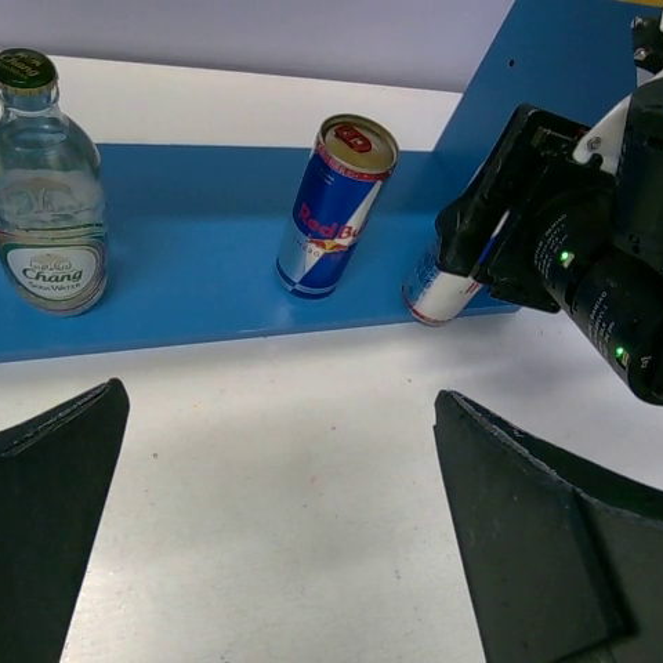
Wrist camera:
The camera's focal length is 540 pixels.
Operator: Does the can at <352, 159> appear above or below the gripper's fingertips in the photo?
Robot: above
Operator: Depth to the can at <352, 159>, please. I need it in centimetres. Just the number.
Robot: 32
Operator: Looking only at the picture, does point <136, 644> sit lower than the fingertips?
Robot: yes
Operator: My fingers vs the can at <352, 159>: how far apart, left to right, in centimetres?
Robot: 3 to the right
